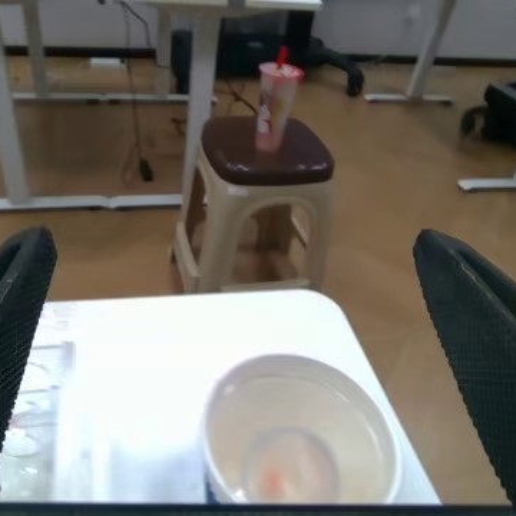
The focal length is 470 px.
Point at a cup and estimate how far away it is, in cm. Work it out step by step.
Location: (281, 78)
Edges: (276, 149), (281, 66)
Span in the image = sqrt((281 - 276)^2 + (149 - 66)^2) = 83 px
Actual span: about 17.8 cm
Depth = focal length * actual span / span in the image = 470 * 17.8 / 83 = 100.8 cm
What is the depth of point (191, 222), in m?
1.371
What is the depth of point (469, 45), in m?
3.253
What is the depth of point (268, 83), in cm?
97.7
